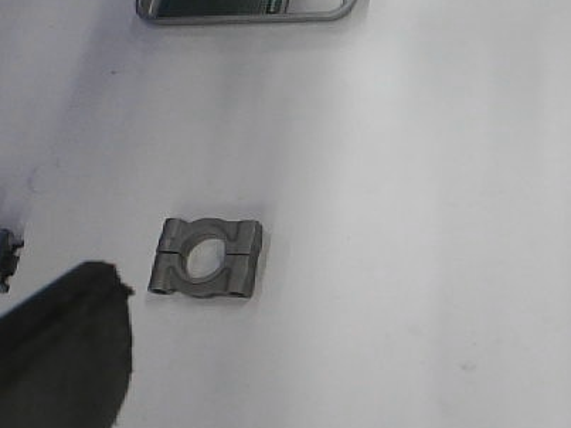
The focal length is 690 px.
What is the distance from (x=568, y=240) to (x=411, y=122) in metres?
0.10

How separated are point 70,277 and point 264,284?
25.7 cm

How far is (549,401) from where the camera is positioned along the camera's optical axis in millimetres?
295

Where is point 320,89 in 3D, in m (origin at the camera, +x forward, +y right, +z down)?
(0.393, 0.020, -0.071)

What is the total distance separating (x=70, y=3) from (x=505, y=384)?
36.8 cm

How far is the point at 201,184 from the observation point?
1.275 ft

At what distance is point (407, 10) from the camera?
1.312 ft

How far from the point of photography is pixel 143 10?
445 mm

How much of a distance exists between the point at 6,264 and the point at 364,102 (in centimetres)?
21.0

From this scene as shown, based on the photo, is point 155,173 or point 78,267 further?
point 155,173

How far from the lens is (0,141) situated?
441 millimetres

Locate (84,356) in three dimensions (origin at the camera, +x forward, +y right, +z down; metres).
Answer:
(0.094, -0.025, 0.018)

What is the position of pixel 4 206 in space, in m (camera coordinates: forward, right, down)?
(0.419, -0.159, -0.006)

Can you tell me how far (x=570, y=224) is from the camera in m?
0.32

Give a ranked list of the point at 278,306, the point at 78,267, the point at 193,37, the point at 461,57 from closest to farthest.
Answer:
the point at 78,267
the point at 278,306
the point at 461,57
the point at 193,37

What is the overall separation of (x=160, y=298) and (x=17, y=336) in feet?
0.94

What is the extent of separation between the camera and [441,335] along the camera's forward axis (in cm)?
31.9

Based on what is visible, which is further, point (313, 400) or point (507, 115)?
point (507, 115)

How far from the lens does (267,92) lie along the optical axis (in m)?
0.40

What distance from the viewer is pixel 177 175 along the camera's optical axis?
39.6 centimetres

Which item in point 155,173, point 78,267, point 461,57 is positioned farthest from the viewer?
point 155,173

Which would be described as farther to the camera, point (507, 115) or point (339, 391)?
point (507, 115)

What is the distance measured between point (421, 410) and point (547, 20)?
22.0 cm
